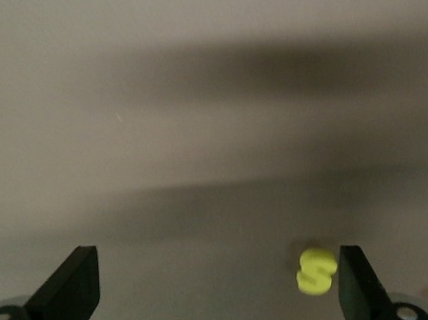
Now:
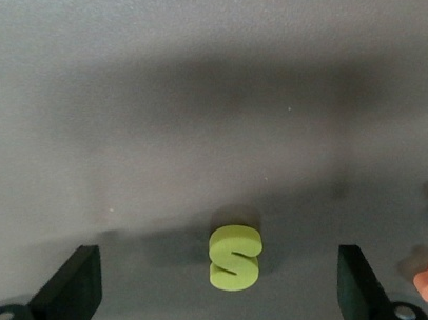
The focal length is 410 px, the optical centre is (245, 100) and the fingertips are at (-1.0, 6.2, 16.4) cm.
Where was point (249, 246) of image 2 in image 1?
[328, 266]
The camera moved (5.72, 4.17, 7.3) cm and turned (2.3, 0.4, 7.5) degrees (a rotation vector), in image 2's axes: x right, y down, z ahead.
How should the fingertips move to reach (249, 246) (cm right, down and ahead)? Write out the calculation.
In image 1: (328, 266)
Lens distortion: small
Corrected for the turn = (328, 266) rotated by (-2.3, -0.4, -7.5) degrees = (349, 273)
Shift in x = 349 - 249 = 100 px
Pixels from centre = 349 - 245 = 104 px
Depth = (focal length * move right - pixels from centre * move ahead) / shift = (410 * 5.72 - 104 * 7.3) / 100 = (2345.2 - 759.2) / 100 = 1586 / 100 = 15.9 cm
Right of the camera = (x - centre x) * depth / focal length = (249 - 245) * 15.9 / 410 = 0.2 cm
Down from the camera = (y - centre y) * depth / focal length = (246 - 100) * 15.9 / 410 = 5.7 cm
Offset = (right, down, depth) - fingertips = (0.2, 5.7, 15.9) - (-1.0, 6.2, 16.4) = (1.2, -0.5, -0.5) cm
Between the fingers? yes
